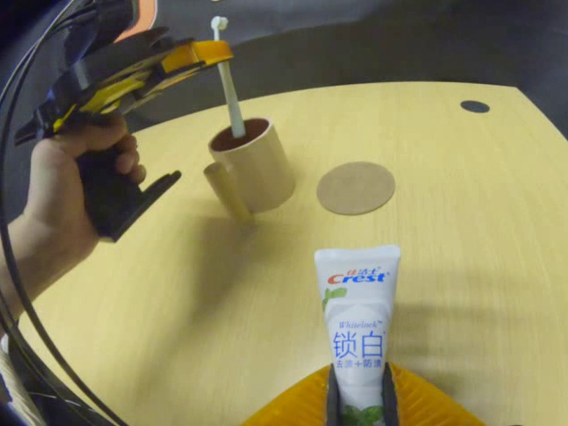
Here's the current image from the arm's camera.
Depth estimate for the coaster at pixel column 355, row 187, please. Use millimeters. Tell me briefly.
Maybe 331 mm.
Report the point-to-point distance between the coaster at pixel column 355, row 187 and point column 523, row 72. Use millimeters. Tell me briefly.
Looks like 520 mm.
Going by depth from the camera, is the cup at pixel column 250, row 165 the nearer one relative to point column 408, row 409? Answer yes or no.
no
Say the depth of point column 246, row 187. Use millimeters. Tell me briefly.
Close to 324 mm.
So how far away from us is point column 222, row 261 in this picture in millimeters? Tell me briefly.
Around 314 mm.
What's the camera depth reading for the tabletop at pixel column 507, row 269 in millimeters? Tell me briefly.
Approximately 198 mm.
